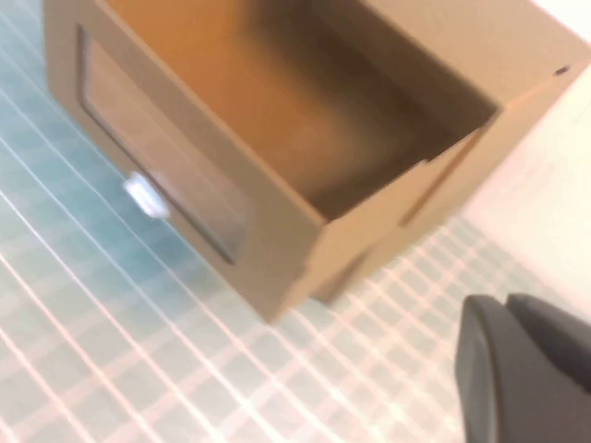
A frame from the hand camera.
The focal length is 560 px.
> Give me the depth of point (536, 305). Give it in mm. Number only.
107
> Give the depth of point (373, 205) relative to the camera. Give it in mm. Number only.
352
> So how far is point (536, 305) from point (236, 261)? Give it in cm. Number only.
30.2
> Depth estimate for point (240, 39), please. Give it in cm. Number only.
63.7
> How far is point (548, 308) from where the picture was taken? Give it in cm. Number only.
10.6
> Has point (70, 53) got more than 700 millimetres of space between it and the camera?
no
